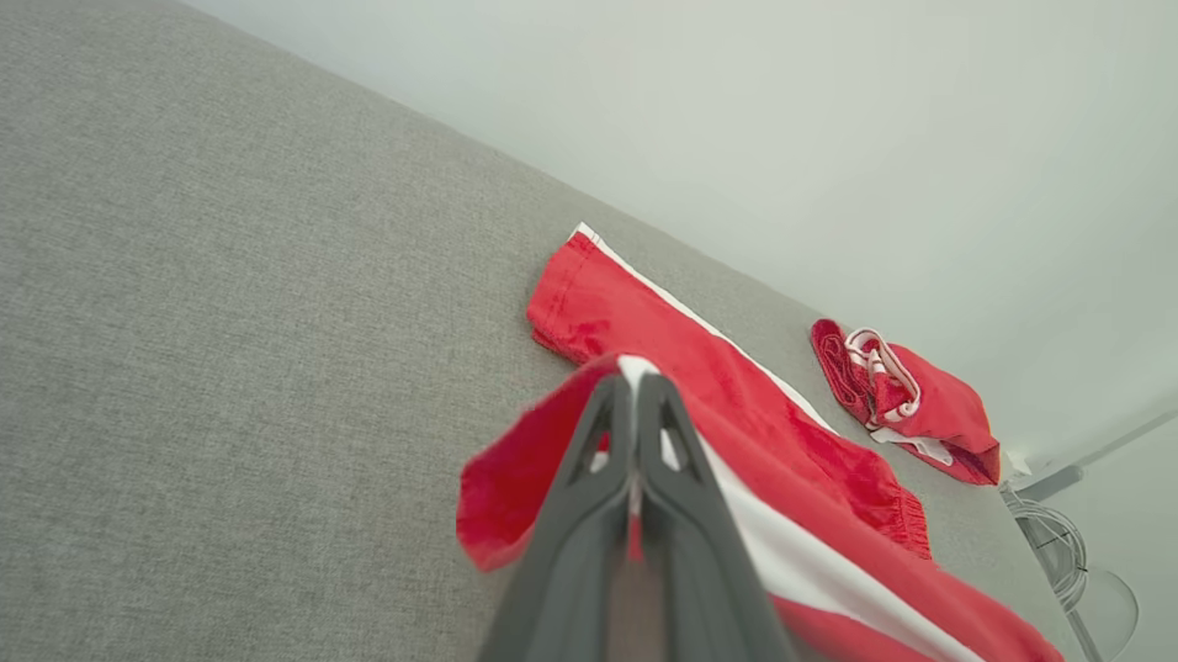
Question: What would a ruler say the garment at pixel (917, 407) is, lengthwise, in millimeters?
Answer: 193 mm

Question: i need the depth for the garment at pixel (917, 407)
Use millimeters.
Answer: 479 mm

